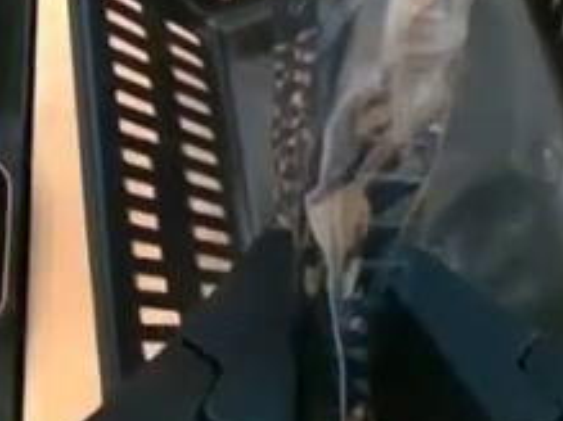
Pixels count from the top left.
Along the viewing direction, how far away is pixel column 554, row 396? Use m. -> That's 0.066 m.
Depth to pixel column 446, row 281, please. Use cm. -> Roughly 9.0 cm.
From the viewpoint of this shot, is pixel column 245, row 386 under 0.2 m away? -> Yes.
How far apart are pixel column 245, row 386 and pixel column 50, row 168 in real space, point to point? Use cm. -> They're about 18.2 cm apart.
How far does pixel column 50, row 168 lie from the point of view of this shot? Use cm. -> Approximately 23.6 cm.
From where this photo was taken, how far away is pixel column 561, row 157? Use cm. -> Estimated at 18.3 cm.
